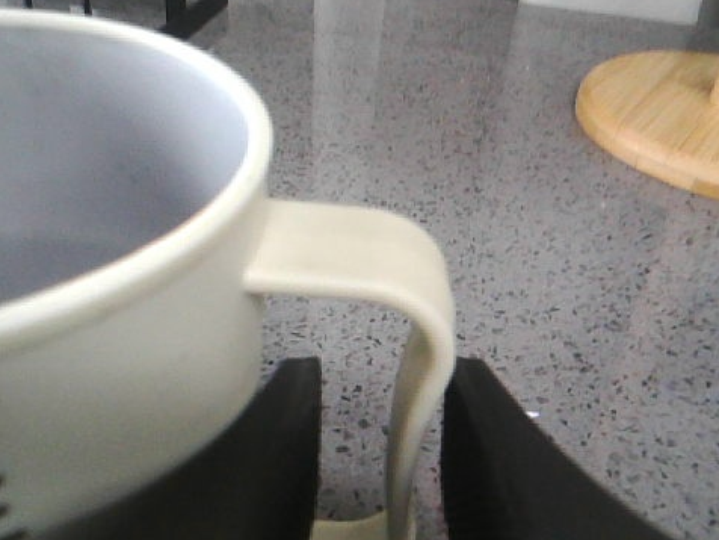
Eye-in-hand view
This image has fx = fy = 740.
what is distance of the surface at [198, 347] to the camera around 8.2 centimetres
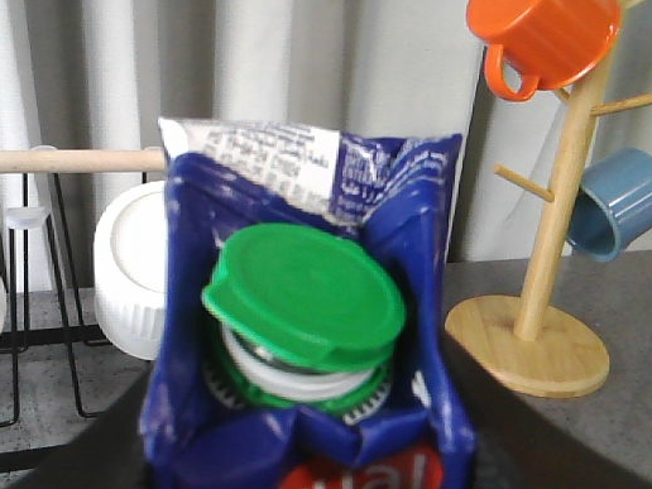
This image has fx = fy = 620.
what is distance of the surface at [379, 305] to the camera around 9.8 centimetres
